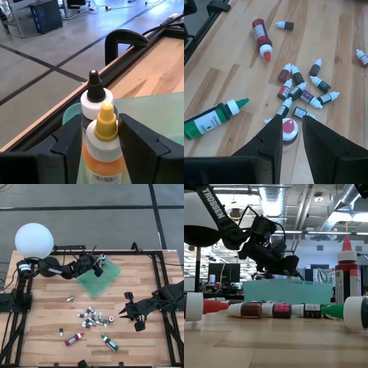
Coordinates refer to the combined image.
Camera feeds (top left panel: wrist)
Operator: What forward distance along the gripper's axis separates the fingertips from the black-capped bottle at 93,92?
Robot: 1.8 cm
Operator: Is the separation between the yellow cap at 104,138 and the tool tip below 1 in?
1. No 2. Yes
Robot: 2
